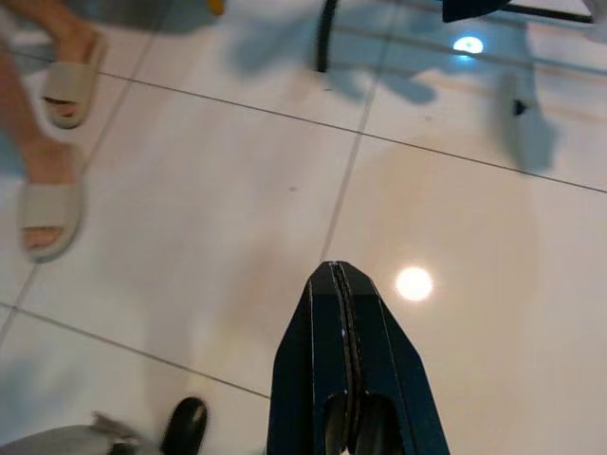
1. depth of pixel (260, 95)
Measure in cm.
It's 87.6 centimetres away.
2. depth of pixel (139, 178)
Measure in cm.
It's 83.4 centimetres away.
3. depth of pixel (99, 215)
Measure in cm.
It's 81.7 centimetres away.
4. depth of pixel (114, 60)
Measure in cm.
It's 93.2 centimetres away.
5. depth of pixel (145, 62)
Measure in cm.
It's 92.3 centimetres away.
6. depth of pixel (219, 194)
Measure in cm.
It's 81.1 centimetres away.
